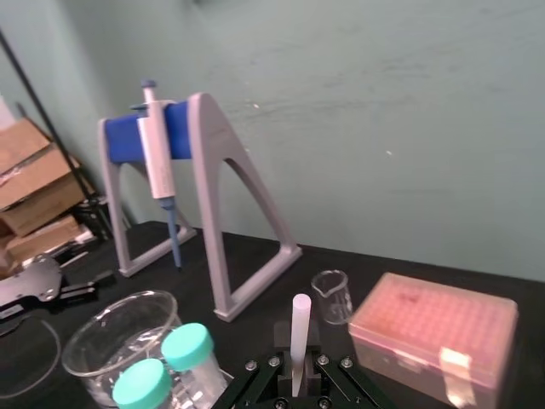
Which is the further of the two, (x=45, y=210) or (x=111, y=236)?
(x=45, y=210)

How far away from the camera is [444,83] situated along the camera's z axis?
1.810 feet

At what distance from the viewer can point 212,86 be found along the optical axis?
88.4 cm

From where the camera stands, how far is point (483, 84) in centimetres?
52.0

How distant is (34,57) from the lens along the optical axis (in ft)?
4.801

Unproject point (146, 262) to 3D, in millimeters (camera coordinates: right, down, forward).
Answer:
(-246, 99, 634)

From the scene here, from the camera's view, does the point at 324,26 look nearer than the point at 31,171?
Yes

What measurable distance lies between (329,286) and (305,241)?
1.823ft

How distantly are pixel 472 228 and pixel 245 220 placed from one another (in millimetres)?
629

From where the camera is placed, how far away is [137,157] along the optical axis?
515 mm

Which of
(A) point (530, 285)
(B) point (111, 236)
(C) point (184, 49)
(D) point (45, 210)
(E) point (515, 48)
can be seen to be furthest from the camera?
(D) point (45, 210)

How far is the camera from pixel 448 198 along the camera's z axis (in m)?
0.640

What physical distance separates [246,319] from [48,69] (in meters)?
1.567

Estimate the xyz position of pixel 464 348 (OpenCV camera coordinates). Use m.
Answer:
(0.143, 0.105, 0.252)

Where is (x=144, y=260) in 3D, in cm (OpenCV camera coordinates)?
(-25.0, 9.6, 63.4)

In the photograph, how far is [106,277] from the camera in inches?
15.63

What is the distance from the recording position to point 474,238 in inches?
25.41

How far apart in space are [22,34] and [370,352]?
1.851 meters

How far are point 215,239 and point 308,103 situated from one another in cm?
44.2

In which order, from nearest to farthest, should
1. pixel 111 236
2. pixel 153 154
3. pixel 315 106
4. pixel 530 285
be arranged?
pixel 530 285 → pixel 153 154 → pixel 315 106 → pixel 111 236

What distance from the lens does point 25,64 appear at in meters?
1.556

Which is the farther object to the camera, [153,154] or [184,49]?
[184,49]

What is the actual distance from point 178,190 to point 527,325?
1100 millimetres
